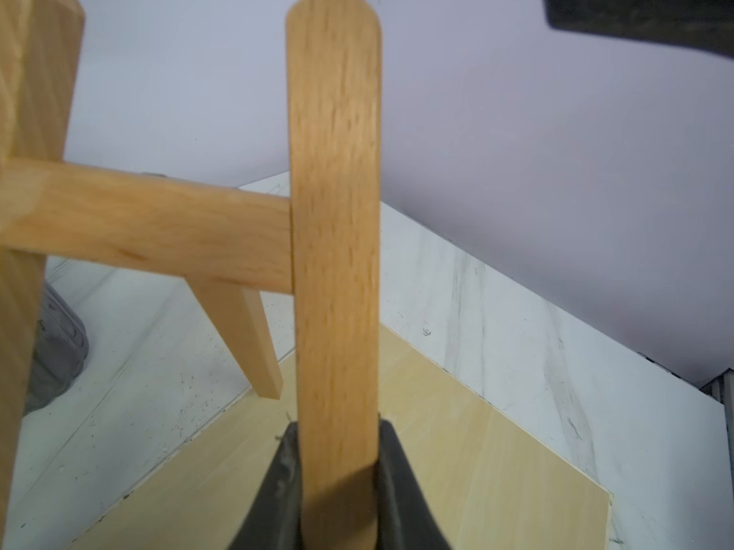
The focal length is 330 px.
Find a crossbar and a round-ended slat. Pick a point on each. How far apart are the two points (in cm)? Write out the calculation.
Crossbar: at (147, 231), depth ≈ 6.8 cm
Round-ended slat: at (336, 221), depth ≈ 6.6 cm
Difference across the image ≈ 3.9 cm
Depth difference = 6.8 − 6.6 = 0.2 cm
Straight-line distance = √(difference across the image² + depth difference²) = √(3.9² + 0.2²) = 3.9 cm
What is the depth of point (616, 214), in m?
0.45
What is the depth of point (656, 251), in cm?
43.7
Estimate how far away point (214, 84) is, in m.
0.50
